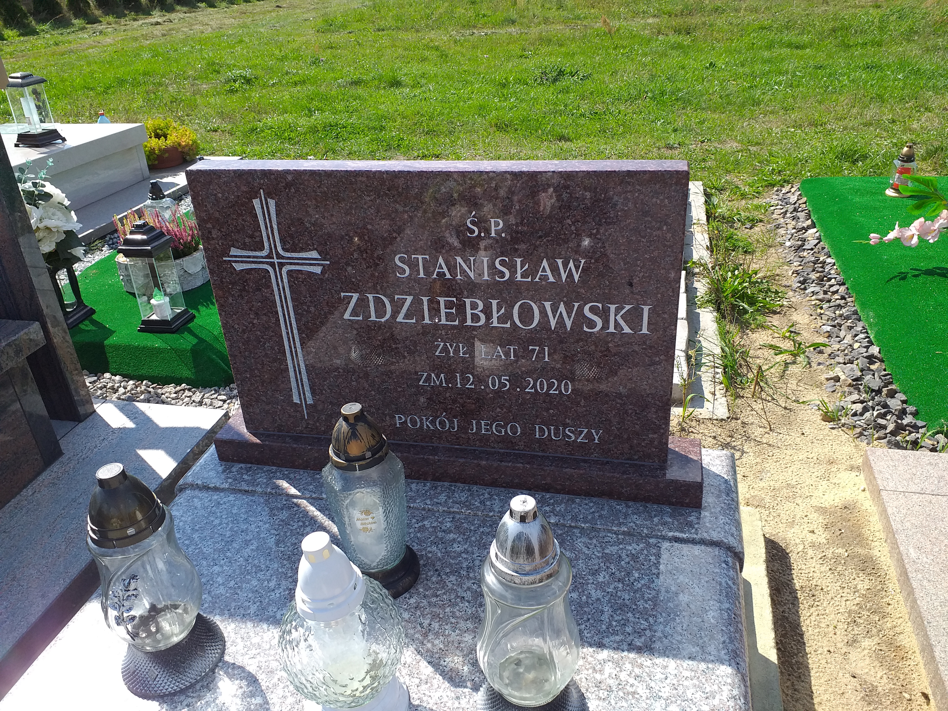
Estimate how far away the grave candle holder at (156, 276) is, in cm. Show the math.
Edge pixels: (140, 220), (169, 333)
Physical size: about 34.4 cm
Size in the image = sqrt((169 - 140)^2 + (333 - 220)^2) = 117 px
Focal length: about 740 px
Depth = focal length * physical size / size in the image = 740 * 34.4 / 117 = 217.6 cm
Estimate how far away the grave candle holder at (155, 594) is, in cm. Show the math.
Edge pixels: (111, 462), (182, 690)
Physical size: about 33.7 cm
Size in the image = sqrt((182 - 111)^2 + (690 - 462)^2) = 239 px
Depth = focal length * physical size / size in the image = 740 * 33.7 / 239 = 104.3 cm
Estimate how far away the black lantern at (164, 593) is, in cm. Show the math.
Edge pixels: (113, 462), (182, 689)
Physical size: about 33.6 cm
Size in the image = sqrt((182 - 113)^2 + (689 - 462)^2) = 237 px
Depth = focal length * physical size / size in the image = 740 * 33.6 / 237 = 104.9 cm
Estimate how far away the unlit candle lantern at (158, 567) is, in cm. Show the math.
Edge pixels: (114, 462), (183, 689)
Physical size: about 33.7 cm
Size in the image = sqrt((183 - 114)^2 + (689 - 462)^2) = 237 px
Depth = focal length * physical size / size in the image = 740 * 33.7 / 237 = 105.2 cm
